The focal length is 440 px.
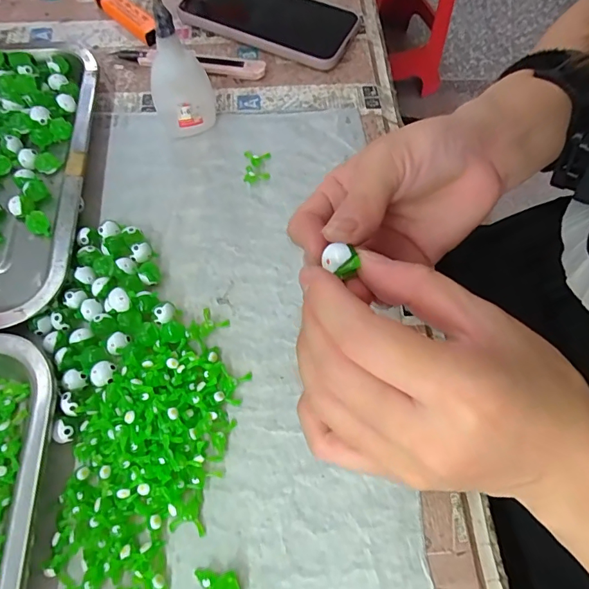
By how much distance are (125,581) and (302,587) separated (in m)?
0.091

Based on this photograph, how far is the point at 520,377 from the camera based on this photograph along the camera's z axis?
137 mm

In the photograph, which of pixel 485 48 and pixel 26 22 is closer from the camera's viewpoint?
pixel 26 22

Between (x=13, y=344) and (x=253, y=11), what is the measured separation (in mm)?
356

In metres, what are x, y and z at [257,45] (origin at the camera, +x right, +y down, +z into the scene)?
(-0.034, -0.229, 0.408)

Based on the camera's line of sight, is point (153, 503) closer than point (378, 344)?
No

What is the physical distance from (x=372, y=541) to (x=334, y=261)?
6.30 inches

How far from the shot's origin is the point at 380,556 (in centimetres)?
23.5

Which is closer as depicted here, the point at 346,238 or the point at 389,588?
the point at 346,238

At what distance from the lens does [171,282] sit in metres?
0.306

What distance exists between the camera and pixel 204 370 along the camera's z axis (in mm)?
270

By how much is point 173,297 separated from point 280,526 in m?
0.156

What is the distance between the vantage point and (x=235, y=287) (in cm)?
30.5

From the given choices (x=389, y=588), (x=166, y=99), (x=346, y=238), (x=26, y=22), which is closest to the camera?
(x=346, y=238)

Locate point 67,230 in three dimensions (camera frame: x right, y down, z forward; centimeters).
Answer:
(-15.7, -4.4, 30.8)

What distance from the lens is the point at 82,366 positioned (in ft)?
0.873

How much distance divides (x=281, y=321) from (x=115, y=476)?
13.2 cm

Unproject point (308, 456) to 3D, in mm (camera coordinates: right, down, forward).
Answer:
(8, 93, 256)

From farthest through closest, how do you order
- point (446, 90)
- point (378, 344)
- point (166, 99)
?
point (446, 90), point (166, 99), point (378, 344)

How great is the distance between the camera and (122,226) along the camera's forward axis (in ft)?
1.042

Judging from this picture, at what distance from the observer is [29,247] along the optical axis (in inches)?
12.67

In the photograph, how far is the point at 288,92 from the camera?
38.8 cm

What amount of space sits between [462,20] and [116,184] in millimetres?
1883
